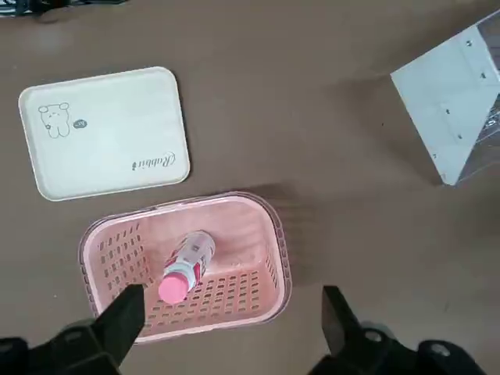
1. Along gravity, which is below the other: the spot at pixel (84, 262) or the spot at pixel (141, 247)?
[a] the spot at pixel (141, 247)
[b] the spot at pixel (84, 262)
a
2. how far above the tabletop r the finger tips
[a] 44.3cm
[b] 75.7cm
a
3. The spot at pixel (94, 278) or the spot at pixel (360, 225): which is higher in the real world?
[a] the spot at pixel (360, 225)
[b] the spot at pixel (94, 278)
b
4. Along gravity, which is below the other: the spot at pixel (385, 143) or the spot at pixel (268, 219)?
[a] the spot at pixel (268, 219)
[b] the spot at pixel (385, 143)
b
